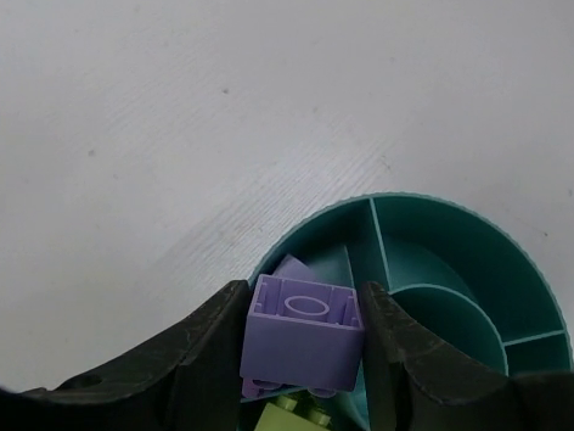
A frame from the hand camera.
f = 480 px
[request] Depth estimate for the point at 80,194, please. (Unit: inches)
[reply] 11.7 in
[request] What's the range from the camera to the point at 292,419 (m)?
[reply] 0.192 m
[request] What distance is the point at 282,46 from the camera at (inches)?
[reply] 13.1 in
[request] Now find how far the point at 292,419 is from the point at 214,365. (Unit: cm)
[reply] 11.1 cm
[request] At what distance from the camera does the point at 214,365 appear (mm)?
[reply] 96 mm
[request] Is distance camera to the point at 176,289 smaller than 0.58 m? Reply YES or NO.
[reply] YES
